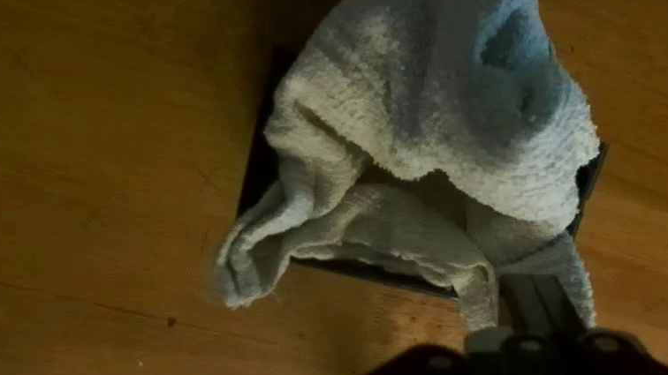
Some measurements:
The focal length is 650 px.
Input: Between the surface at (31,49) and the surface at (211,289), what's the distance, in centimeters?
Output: 16.0 centimeters
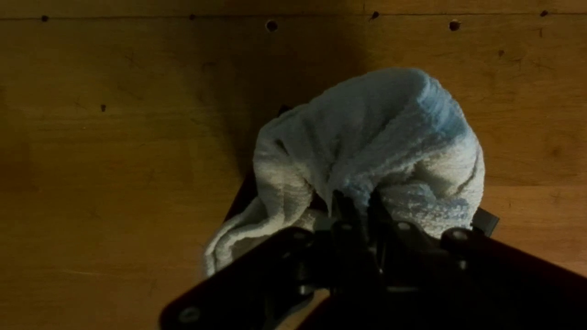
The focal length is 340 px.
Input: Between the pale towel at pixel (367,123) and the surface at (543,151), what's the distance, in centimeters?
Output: 23.6 centimeters
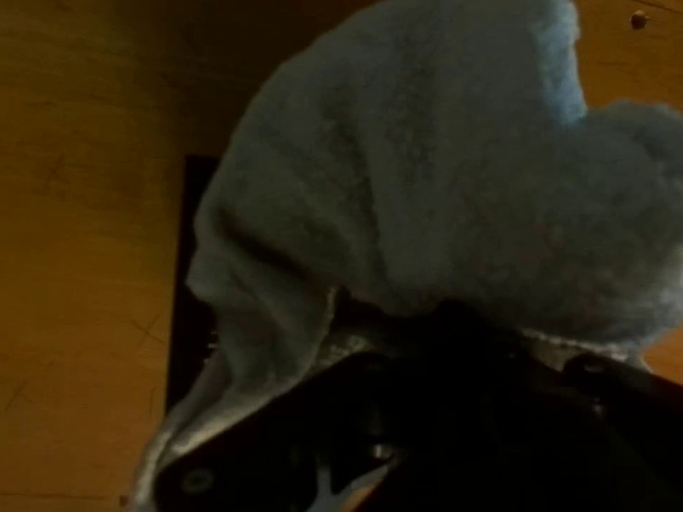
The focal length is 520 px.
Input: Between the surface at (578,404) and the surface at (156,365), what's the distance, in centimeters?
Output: 21.8 centimeters
